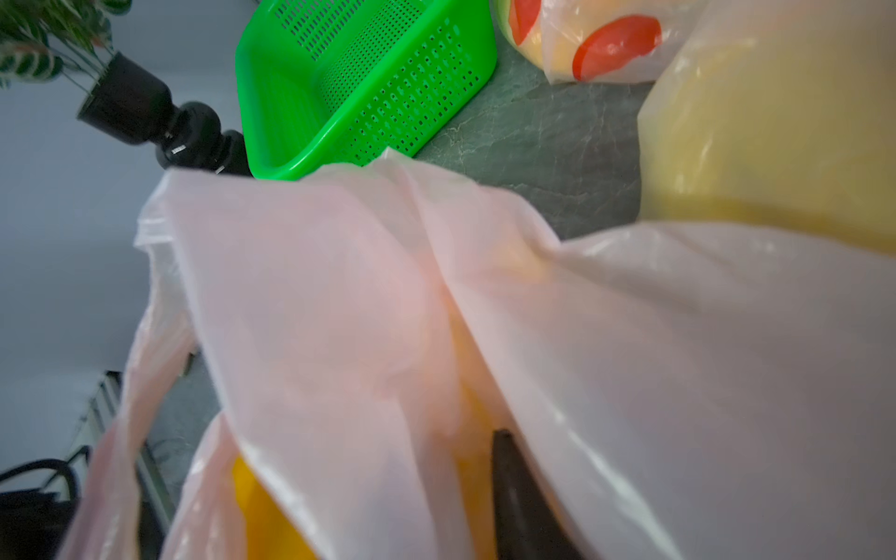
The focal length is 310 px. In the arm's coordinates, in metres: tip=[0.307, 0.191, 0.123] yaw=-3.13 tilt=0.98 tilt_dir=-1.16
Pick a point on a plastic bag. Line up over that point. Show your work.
Plastic bag: pixel (766, 121)
Spot straight below the gripper: (548, 435)
Offset right in the picture ≈ 0.103 m
Offset up in the picture ≈ 0.090 m
Picture right, in the arm's axes = (cos(yaw), sin(yaw)) = (cos(-3.13), sin(-3.13)) = (-1.000, -0.012)
Picture up, in the arm's axes = (-sin(yaw), cos(yaw)) = (0.012, -1.000)
Move = offset right × picture right + offset up × picture up = 0.103 × (-1.000, -0.012) + 0.090 × (0.012, -1.000) = (-0.102, -0.091) m
Goal = tip + move = (0.307, 0.191) + (-0.102, -0.091) = (0.205, 0.100) m
Length of the move = √((-0.102)² + (-0.091)²) = 0.137 m
Already lined up (within 0.02 m)? 0.137 ≥ 0.02, so no
